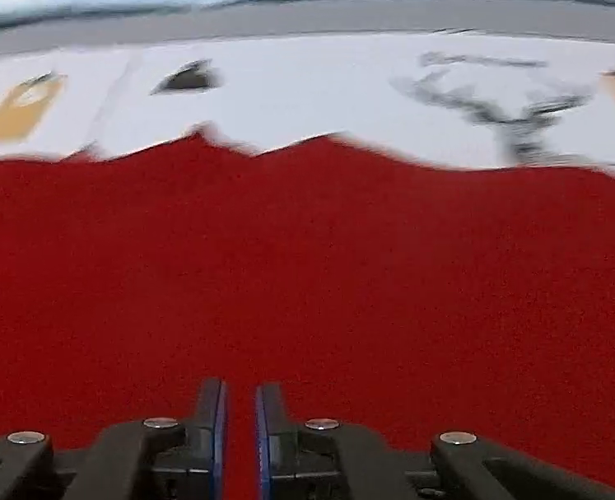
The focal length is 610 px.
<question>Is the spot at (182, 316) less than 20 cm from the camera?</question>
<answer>nope</answer>
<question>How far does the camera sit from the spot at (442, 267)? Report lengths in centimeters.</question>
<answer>Around 39 cm.</answer>
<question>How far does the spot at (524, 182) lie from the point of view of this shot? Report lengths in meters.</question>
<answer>Somewhere near 0.45 m.</answer>
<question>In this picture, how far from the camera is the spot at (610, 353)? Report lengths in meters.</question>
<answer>Around 0.34 m.</answer>
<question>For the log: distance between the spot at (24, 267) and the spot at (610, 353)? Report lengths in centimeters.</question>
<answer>My estimate is 39 cm.</answer>
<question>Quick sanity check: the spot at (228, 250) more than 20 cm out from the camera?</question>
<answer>yep</answer>
